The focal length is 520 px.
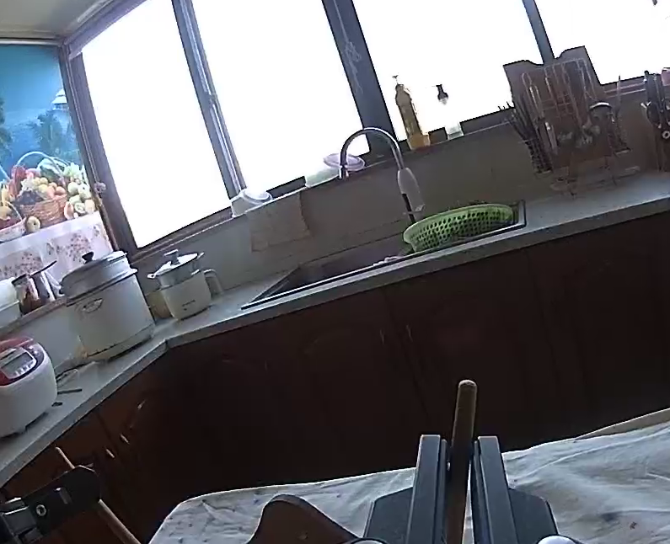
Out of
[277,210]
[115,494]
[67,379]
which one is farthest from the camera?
[277,210]

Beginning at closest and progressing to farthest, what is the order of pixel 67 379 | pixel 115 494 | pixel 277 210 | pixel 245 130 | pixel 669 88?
pixel 115 494 < pixel 669 88 < pixel 67 379 < pixel 277 210 < pixel 245 130

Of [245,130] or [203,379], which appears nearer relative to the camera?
[203,379]

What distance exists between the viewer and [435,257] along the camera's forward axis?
1.170 meters

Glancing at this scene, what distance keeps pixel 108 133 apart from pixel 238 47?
2.606ft

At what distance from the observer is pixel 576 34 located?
5.043ft

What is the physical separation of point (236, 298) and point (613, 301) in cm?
112.3

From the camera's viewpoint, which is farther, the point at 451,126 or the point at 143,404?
the point at 451,126

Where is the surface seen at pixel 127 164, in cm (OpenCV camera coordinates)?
(-100.1, -51.2, 229.9)

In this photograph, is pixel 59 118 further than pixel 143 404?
Yes

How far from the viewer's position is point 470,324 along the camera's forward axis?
1189 millimetres

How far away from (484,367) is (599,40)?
4.002ft

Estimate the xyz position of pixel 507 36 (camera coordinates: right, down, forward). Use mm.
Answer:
(565, -845, 1626)

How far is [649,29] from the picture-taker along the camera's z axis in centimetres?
142.0

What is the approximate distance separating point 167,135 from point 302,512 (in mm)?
2245

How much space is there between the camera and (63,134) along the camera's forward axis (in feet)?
7.032

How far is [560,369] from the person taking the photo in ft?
3.763

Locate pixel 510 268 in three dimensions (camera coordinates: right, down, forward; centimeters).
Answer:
(39.2, -1.1, 112.2)

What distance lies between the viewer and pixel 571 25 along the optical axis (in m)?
1.537

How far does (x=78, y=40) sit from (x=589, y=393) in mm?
2636

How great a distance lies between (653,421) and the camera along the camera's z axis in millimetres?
384

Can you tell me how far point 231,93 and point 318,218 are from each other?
0.717 m

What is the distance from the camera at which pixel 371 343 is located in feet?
4.213
